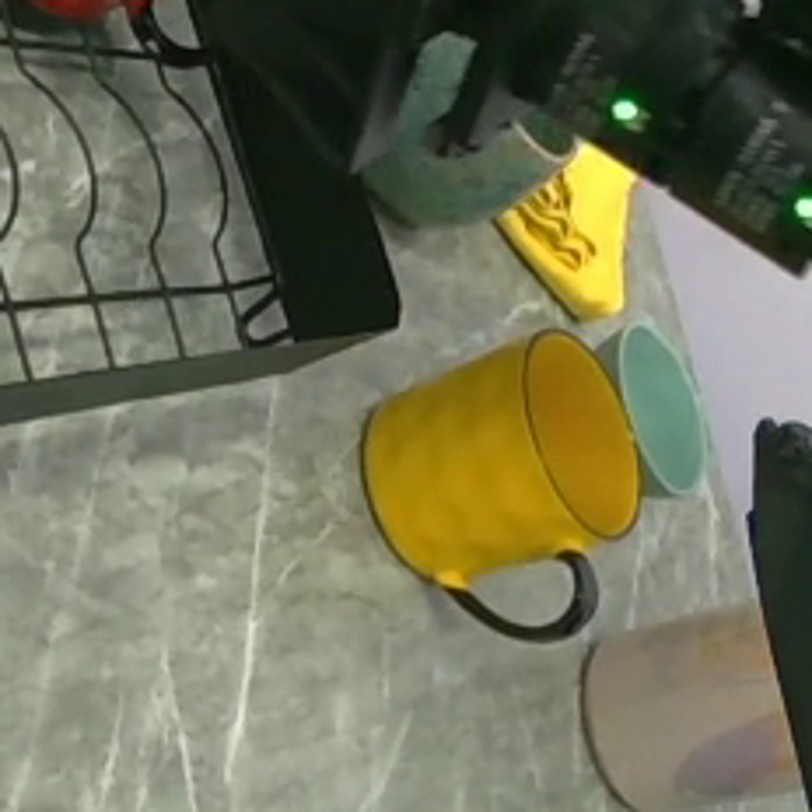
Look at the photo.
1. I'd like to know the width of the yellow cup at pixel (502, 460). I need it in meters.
0.109
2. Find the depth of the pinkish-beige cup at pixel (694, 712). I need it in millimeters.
606
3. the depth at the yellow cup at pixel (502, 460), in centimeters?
52.2
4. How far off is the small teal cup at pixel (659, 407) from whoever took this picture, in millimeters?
717
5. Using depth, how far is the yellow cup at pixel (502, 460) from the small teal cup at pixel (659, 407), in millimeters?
217
